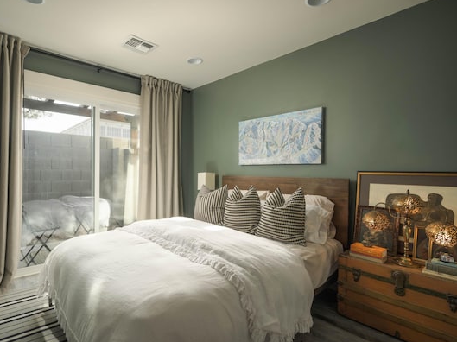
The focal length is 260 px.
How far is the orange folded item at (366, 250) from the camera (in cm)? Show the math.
Edge pixels: (350, 246), (387, 254)
True size ≈ 30.5 cm
Apparent size = √((387 - 350)² + (254 - 246)²) = 38 px
Depth = focal length · true size / apparent size = 260 · 30.5 / 38 = 208.7 cm
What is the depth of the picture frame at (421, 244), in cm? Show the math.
Edge pixels: (422, 226), (419, 261)
True size ≈ 27.7 cm
Apparent size = √((422 - 419)² + (261 - 226)²) = 35 px
Depth = focal length · true size / apparent size = 260 · 27.7 / 35 = 205.8 cm
